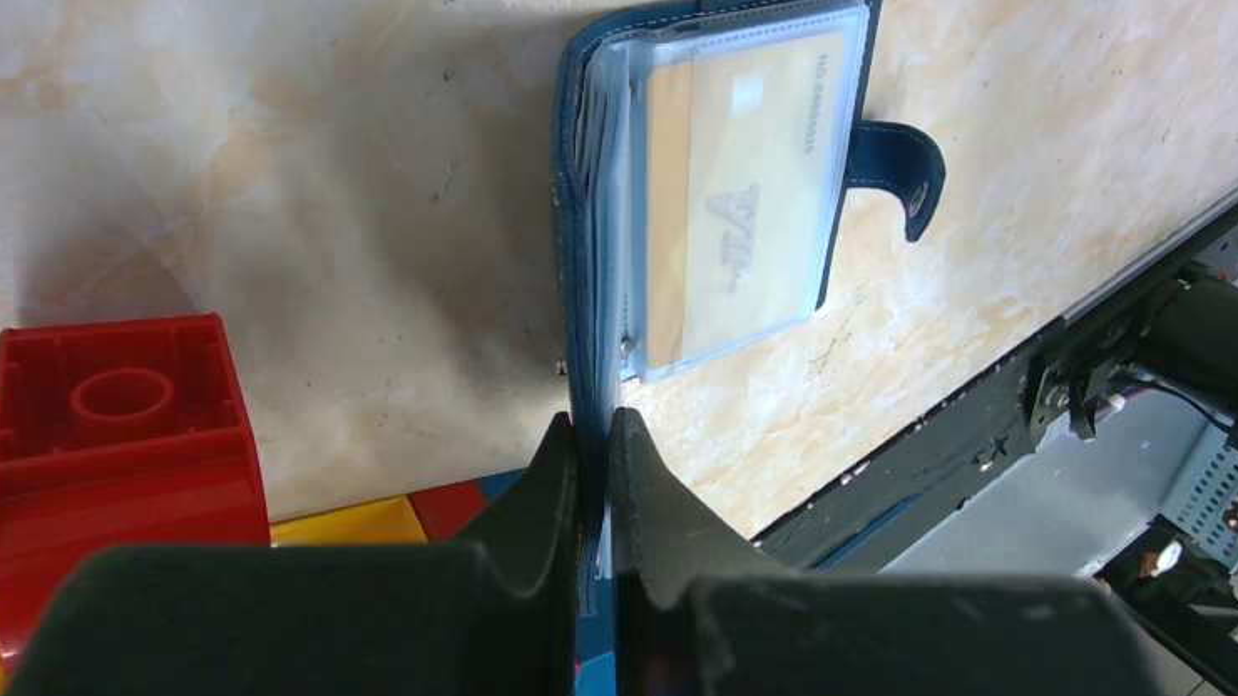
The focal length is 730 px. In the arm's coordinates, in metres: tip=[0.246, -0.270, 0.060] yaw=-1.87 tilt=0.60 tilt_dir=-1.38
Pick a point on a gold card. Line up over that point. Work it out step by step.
Gold card: pixel (741, 209)
Spot straight below the gripper: (504, 318)
Gap right in the image ≈ 0.061 m
Gap up in the image ≈ 0.022 m
Image right, in the arm's axes = (cos(yaw), sin(yaw)) = (cos(-1.87), sin(-1.87)) = (-0.295, -0.956)
Image up, in the arm's axes = (-sin(yaw), cos(yaw)) = (0.956, -0.295)
Move = gap right * image right + gap up * image up = 0.061 * (-0.295, -0.956) + 0.022 * (0.956, -0.295) = (0.003, -0.065) m
Target = tip + move = (0.246, -0.270) + (0.003, -0.065) = (0.249, -0.335) m
Length of the move = sqrt(0.003^2 + (-0.065)^2) = 0.065 m
Lined up to begin with (within 0.02 m)? 0.065 >= 0.02, so no
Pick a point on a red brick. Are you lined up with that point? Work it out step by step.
Red brick: pixel (114, 432)
Spot straight below the gripper: (504, 318)
Gap right in the image ≈ -0.078 m
Gap up in the image ≈ 0.030 m (measured in the arm's xy plane; from this camera angle, the point appears below the landing spot)
Image right, in the arm's axes = (cos(yaw), sin(yaw)) = (cos(-1.87), sin(-1.87)) = (-0.295, -0.956)
Image up, in the arm's axes = (-sin(yaw), cos(yaw)) = (0.956, -0.295)
Move = gap right * image right + gap up * image up = -0.078 * (-0.295, -0.956) + 0.030 * (0.956, -0.295) = (0.052, 0.066) m
Target = tip + move = (0.246, -0.270) + (0.052, 0.066) = (0.298, -0.204) m
Length of the move = sqrt(0.052^2 + 0.066^2) = 0.084 m
Lined up (within 0.02 m)? 0.084 >= 0.02, so no
